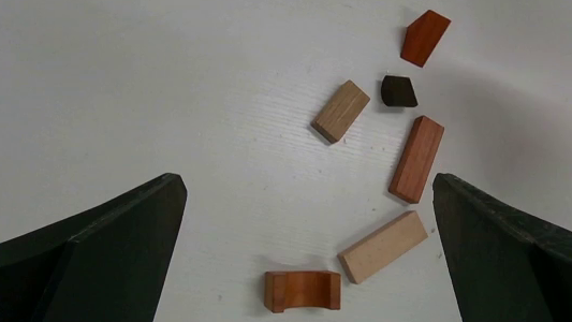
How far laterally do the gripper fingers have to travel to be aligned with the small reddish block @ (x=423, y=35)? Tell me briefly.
0.11 m right, more or less.
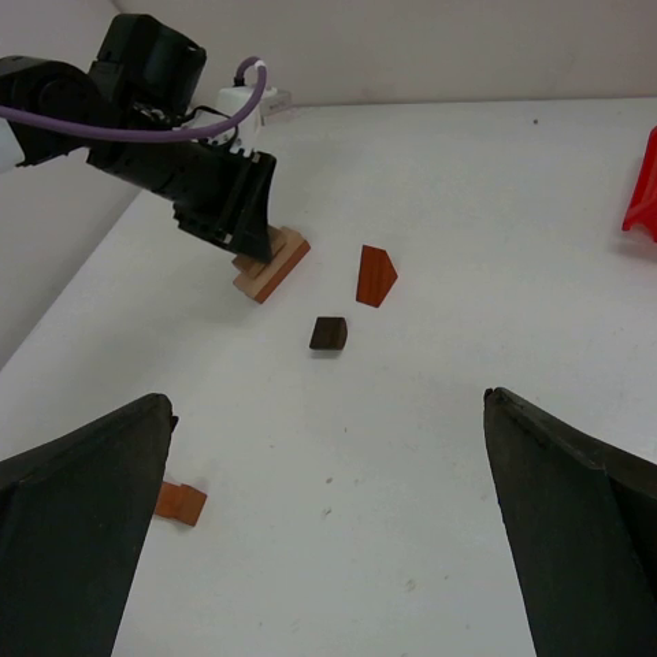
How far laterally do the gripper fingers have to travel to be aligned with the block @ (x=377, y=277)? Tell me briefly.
0.04 m right, more or less.
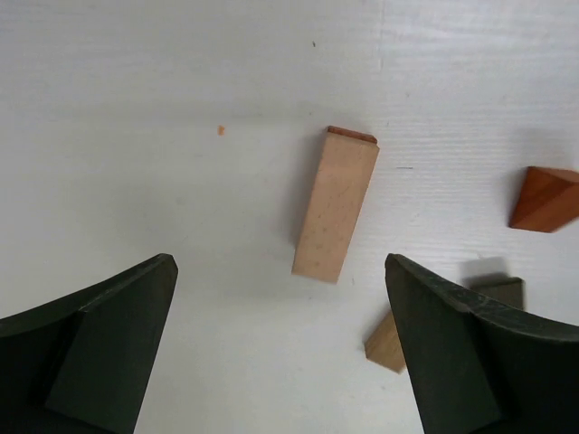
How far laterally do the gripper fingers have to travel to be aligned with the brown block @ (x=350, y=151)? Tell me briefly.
0.04 m right, more or less.
